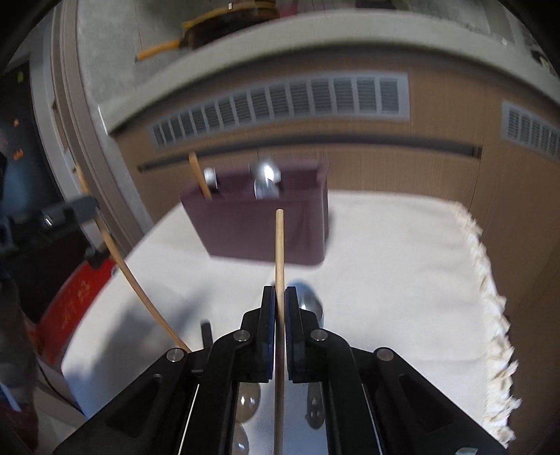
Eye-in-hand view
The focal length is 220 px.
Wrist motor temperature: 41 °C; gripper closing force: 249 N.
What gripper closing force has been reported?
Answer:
The reported gripper closing force is 249 N.
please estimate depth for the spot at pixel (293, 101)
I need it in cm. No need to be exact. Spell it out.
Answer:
Thirty-one centimetres.
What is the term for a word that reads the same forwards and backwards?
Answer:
Such a word is called a palindrome.
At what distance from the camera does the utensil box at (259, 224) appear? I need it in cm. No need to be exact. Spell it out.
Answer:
Twenty-five centimetres.
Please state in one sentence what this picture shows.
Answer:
The picture shows a black gripper above a white table, on which there are spoons and a dark purple container holding utensils.
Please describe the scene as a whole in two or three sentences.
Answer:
A white table stands against a curved, wood-toned wall fitted with grey vents, and it holds several spoons and a dark purple container of utensils. A pan rests on the ledge above the wall. Black gripper fingers extend into view from the bottom, and part of another dark mechanical device is visible on the left.
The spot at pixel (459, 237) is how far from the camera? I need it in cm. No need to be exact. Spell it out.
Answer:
Twenty-four centimetres.
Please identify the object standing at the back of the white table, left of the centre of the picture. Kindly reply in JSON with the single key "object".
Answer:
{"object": "dark purple utensil container"}
